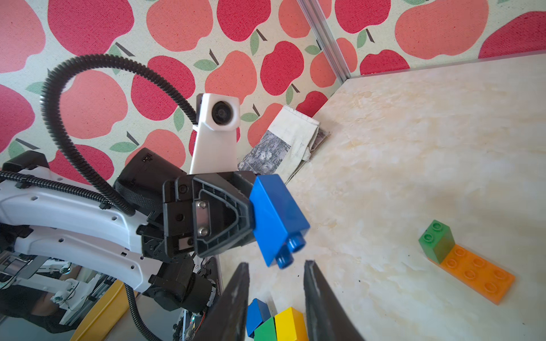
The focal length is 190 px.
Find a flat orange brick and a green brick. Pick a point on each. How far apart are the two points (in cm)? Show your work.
Flat orange brick: pixel (475, 272), depth ≈ 20.5 cm
Green brick: pixel (437, 240), depth ≈ 21.0 cm
Offset in the image plane ≈ 4.7 cm
Depth offset = 21.0 - 20.5 = 0.5 cm
Distance = √(offset in the image plane² + depth offset²) = √(4.7² + 0.5²) = 4.7 cm
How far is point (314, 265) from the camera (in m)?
0.09
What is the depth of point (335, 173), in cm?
44.8
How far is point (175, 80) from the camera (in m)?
0.57
